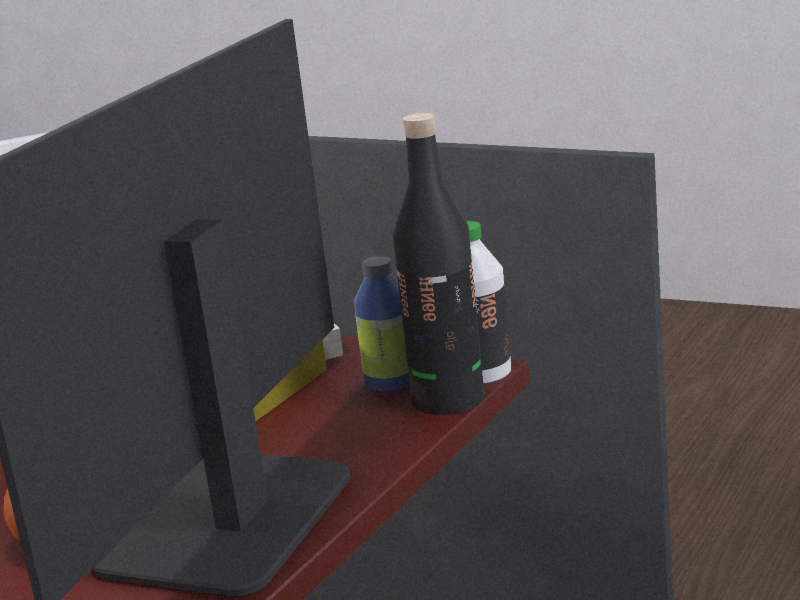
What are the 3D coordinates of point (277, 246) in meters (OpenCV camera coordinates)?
(-0.117, -0.051, 1.318)

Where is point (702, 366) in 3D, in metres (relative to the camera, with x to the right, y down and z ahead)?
(0.773, 0.170, 3.537)

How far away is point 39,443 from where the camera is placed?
984 mm

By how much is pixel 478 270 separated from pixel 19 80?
12.047 ft

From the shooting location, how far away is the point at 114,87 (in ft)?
15.03

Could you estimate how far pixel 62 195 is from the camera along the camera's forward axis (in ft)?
3.27

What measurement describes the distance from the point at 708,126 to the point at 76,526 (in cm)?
297.5

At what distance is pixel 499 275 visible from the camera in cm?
144.0

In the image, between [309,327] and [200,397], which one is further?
[309,327]

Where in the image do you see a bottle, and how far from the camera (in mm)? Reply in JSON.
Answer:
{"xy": [436, 283], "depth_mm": 1354}

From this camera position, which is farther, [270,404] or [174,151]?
[270,404]

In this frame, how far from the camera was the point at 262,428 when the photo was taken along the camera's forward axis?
142.3 centimetres

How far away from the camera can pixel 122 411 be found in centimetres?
108.1

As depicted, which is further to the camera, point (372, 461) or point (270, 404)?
point (270, 404)

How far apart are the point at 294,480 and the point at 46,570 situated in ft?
1.09

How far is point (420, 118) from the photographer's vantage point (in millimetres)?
1326

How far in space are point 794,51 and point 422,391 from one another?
97.48 inches

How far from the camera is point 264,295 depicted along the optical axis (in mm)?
1297
